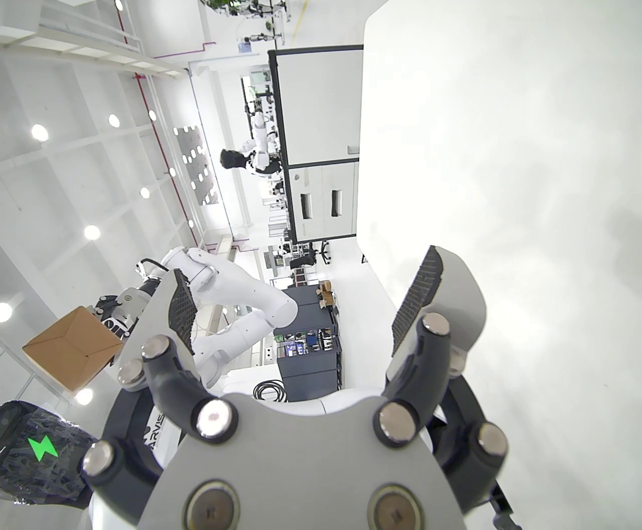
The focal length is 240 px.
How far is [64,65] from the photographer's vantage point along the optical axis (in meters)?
3.113

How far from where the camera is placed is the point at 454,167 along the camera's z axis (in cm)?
32.2

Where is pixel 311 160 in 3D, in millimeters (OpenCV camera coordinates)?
(-8, -351, 890)

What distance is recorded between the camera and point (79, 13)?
3057 mm

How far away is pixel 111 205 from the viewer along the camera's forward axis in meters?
3.912

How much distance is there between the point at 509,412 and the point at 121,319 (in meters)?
0.584

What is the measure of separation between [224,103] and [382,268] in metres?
6.163

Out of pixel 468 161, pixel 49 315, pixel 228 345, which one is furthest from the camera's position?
pixel 49 315

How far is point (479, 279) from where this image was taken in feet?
0.998

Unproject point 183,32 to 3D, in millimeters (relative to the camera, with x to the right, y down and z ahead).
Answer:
(-2488, -4280, 4320)

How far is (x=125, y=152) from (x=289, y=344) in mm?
4575

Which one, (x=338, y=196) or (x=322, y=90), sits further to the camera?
(x=338, y=196)

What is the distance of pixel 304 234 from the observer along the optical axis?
1.071 m

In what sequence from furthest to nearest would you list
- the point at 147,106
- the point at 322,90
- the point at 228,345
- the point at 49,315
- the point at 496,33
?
the point at 147,106 → the point at 49,315 → the point at 322,90 → the point at 228,345 → the point at 496,33

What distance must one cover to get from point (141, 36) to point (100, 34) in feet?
3.583

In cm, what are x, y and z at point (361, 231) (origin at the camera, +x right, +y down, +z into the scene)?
(15.0, -7.7, 75.4)

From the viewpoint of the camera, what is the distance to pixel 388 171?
0.518 metres

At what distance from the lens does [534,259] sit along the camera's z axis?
0.738ft

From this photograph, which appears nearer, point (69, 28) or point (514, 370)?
point (514, 370)

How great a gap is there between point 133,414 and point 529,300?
32.1cm

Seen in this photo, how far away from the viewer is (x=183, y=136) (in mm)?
5541

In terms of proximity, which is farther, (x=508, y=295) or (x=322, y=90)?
(x=322, y=90)

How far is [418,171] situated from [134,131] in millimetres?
5919
